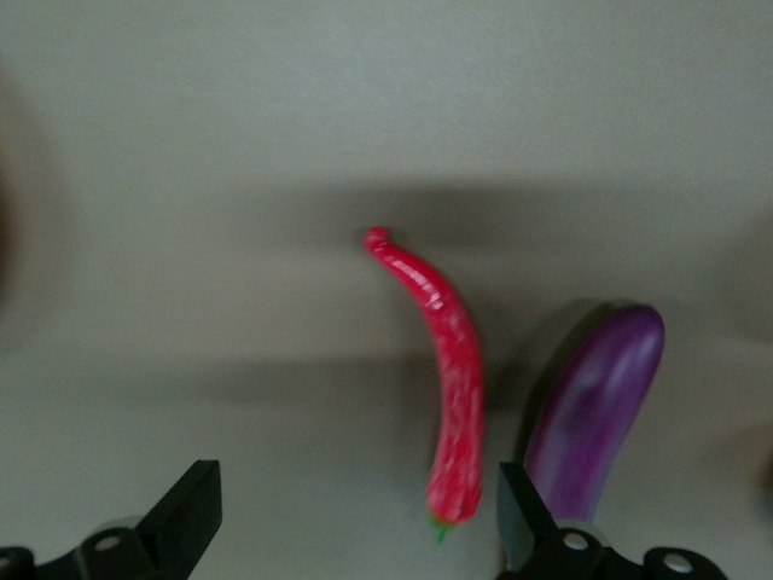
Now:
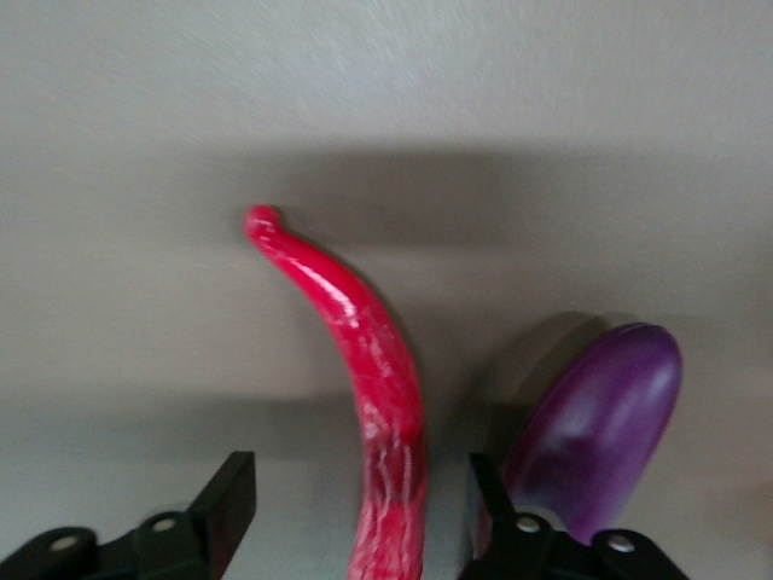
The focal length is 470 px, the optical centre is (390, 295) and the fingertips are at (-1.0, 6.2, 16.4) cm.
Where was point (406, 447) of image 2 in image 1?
[473, 392]
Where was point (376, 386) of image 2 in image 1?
[452, 347]
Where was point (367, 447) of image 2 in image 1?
[444, 391]
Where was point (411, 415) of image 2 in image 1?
[478, 367]
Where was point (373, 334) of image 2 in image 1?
[451, 313]
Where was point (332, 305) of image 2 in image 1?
[423, 293]
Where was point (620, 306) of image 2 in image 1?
[623, 293]
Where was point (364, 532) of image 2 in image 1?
[441, 456]
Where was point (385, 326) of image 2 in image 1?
[459, 308]
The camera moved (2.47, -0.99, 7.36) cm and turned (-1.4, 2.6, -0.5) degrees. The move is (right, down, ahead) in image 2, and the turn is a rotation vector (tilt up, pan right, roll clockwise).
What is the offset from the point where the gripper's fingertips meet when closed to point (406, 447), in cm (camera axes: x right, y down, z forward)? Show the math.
In image 1: (473, 392)
Lens distortion: small
Without the rotation = (473, 392) rotated by (1.4, -2.6, 0.5) degrees = (450, 380)
Disparity in y = 380 - 447 = -67 px
Pixels from centre = 380 - 295 = 85 px
Depth = (focal length * move down - pixels from centre * move ahead) / disparity = (470 * (-0.99) - 85 * 7.36) / (-67) = (-465.3 - 625.6) / (-67) = -1090.9 / (-67) = 16.3 cm
Right of the camera = (x - centre x) * depth / focal length = (406 - 390) * 16.3 / 470 = 0.6 cm
Down from the camera = (y - centre y) * depth / focal length = (447 - 295) * 16.3 / 470 = 5.3 cm
From the fingertips = (right, down, depth) - fingertips = (0.6, 5.3, 16.3) - (-1.0, 6.2, 16.4) = (1.6, -0.9, -0.1) cm
Between the fingers? yes
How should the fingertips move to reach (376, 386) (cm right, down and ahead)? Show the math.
In image 1: (452, 347)
Lens distortion: small
Without the rotation = (452, 347) rotated by (1.4, -2.6, 0.5) degrees = (430, 336)
Disparity in x = 430 - 376 = 54 px
Pixels from centre = 430 - 390 = 40 px
Depth = (focal length * move right - pixels from centre * move ahead) / disparity = (470 * 2.47 - 40 * 7.36) / 54 = (1160.9 - 294.4) / 54 = 866.5 / 54 = 16.0 cm
Right of the camera = (x - centre x) * depth / focal length = (376 - 390) * 16.0 / 470 = -0.5 cm
Down from the camera = (y - centre y) * depth / focal length = (386 - 295) * 16.0 / 470 = 3.1 cm
From the fingertips = (right, down, depth) - fingertips = (-0.5, 3.1, 16.0) - (-1.0, 6.2, 16.4) = (0.5, -3.1, -0.4) cm
Between the fingers? no
